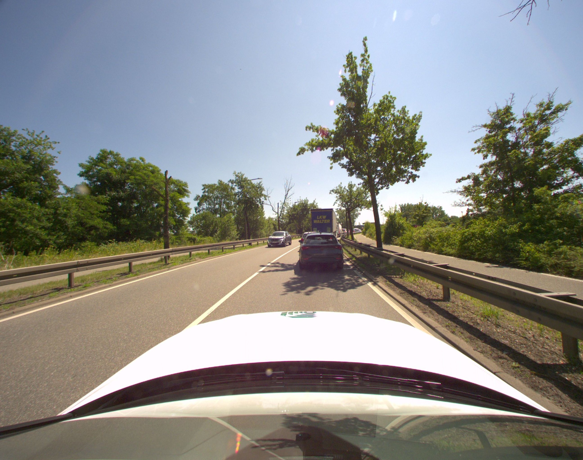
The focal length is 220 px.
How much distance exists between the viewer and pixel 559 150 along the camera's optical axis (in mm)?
8472

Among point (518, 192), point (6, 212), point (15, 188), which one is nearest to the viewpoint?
point (518, 192)

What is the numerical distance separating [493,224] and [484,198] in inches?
155

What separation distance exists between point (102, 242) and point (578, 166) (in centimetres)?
3167

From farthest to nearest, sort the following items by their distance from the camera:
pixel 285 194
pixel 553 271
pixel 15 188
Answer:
pixel 285 194 > pixel 15 188 > pixel 553 271

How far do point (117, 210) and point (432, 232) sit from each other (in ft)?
94.7

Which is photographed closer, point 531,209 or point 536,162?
point 531,209

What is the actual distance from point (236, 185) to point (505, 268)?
2174cm

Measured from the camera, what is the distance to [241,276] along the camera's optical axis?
7.42 meters

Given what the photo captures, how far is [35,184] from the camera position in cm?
1525

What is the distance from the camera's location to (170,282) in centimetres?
657

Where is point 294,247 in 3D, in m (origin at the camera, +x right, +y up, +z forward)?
(-0.11, -1.71, 19.99)

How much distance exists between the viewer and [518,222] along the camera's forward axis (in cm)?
725

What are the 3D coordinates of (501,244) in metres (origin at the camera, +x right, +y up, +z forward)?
(7.34, -0.54, 7.79)

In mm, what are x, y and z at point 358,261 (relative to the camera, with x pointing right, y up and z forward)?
(2735, -1399, 9514)

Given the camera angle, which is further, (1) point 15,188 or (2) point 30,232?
(1) point 15,188

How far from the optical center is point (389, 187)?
38.7ft

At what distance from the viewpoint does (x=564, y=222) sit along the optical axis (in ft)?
20.6

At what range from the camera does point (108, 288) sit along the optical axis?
605 cm

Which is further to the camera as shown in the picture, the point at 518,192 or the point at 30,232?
the point at 30,232

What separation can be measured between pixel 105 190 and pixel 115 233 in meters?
6.10

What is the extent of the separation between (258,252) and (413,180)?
1070cm

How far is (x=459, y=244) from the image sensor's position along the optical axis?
31.1ft
